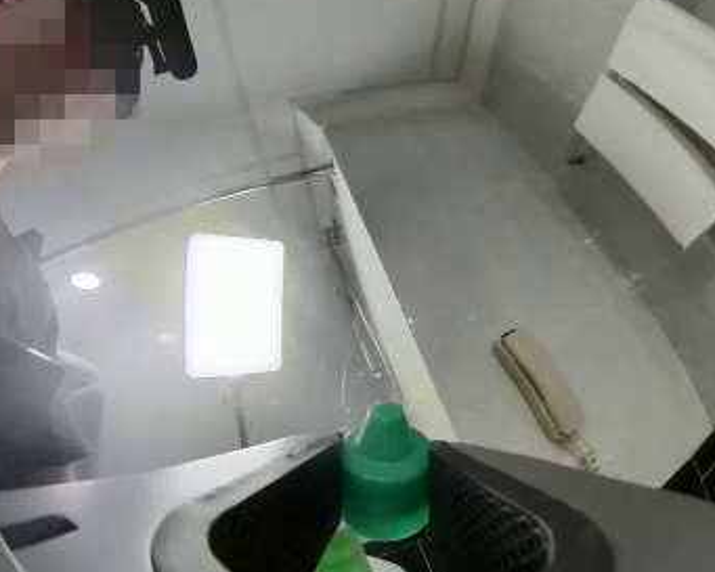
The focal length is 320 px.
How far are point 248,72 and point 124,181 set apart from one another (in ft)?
1.868

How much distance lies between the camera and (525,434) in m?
0.498

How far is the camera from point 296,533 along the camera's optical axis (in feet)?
0.255

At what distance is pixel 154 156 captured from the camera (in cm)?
90.3

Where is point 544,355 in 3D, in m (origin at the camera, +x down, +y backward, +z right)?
(0.125, -0.498, 0.327)

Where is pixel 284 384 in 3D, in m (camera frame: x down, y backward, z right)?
(0.359, -1.128, -0.269)

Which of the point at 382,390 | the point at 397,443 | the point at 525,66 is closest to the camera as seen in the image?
the point at 397,443

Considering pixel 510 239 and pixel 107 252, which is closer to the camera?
pixel 510 239

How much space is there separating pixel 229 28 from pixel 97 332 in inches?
62.94

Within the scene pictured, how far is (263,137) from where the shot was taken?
0.982 meters

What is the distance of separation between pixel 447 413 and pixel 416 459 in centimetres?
48.8

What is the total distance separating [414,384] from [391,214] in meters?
0.408

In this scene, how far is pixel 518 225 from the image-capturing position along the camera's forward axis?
719 millimetres

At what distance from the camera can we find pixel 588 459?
0.428 meters

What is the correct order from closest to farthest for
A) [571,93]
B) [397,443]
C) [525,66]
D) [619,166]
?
[397,443] < [619,166] < [571,93] < [525,66]

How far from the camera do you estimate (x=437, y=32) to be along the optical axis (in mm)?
789

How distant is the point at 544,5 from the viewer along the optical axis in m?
0.562

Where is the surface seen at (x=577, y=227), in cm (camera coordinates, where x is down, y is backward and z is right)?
(-15.3, -71.0, 57.5)

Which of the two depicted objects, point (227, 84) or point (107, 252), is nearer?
point (227, 84)

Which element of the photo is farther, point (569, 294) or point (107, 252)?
point (107, 252)

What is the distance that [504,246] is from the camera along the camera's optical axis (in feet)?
2.266

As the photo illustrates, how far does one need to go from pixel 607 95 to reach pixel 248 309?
1047mm

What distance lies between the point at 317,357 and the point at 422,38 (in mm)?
1133
